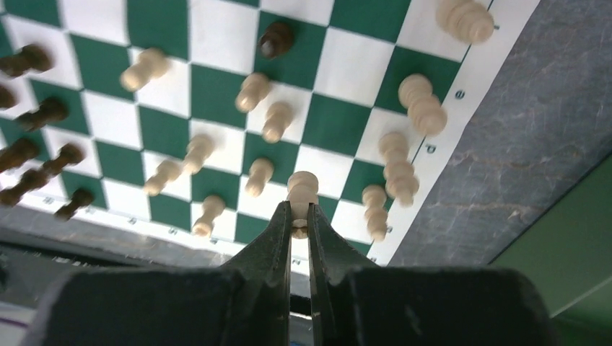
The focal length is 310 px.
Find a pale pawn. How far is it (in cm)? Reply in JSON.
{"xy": [151, 66], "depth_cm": 17.5}
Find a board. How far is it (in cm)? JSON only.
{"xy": [368, 42], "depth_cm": 16.5}
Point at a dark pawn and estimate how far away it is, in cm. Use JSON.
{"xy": [275, 41], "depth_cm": 14.7}
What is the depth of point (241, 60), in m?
0.178
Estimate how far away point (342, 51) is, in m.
0.169
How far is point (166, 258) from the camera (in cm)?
29.8
